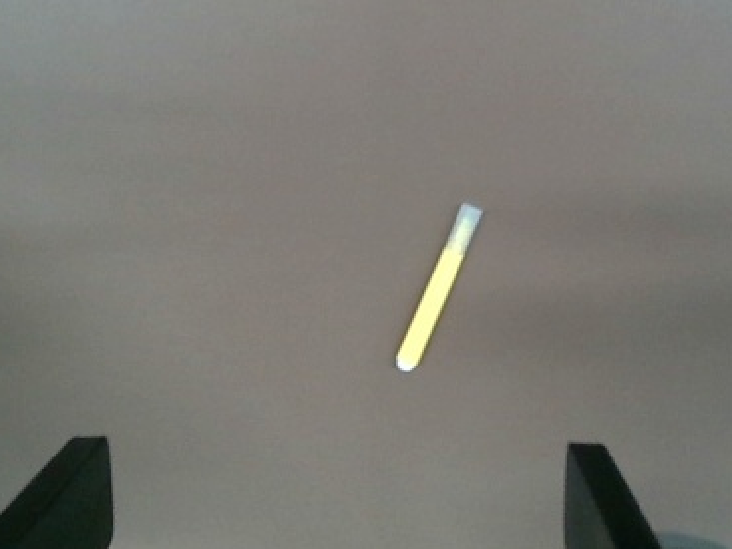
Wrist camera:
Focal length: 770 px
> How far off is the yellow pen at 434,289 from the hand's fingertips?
Around 40.7cm, I'd say.
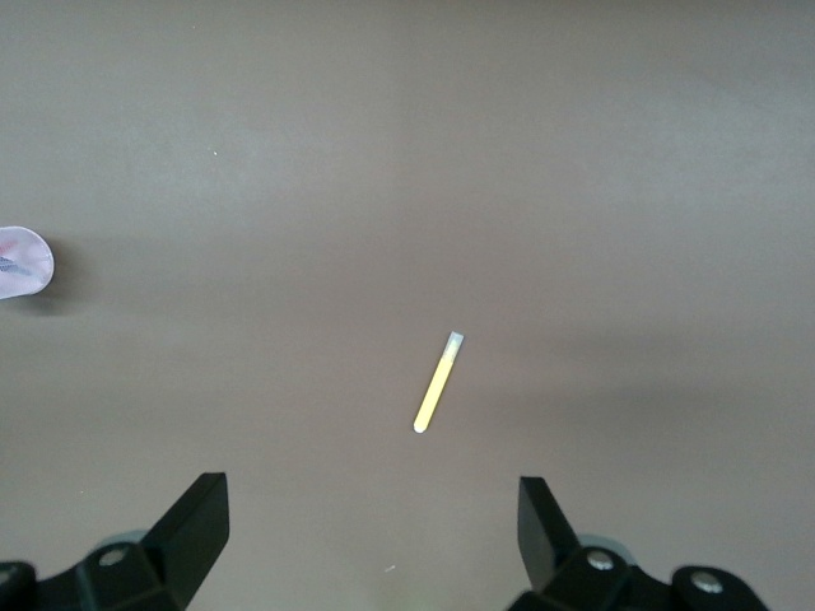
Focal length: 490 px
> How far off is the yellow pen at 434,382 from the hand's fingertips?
Around 44.7cm, I'd say.
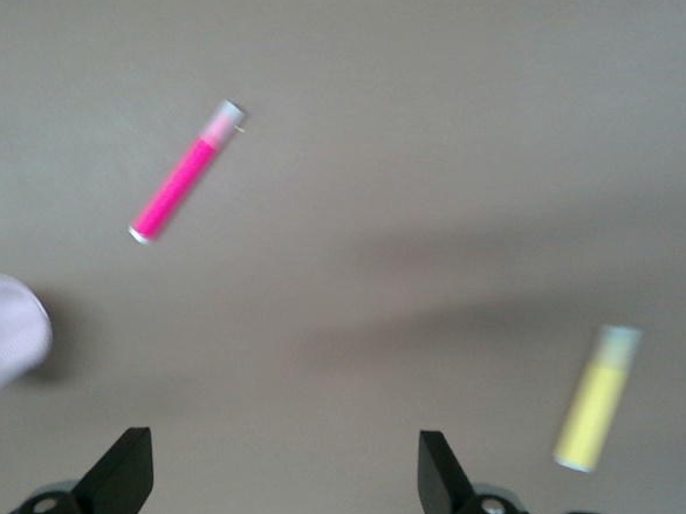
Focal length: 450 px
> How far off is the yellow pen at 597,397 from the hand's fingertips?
Around 33.8cm, I'd say.
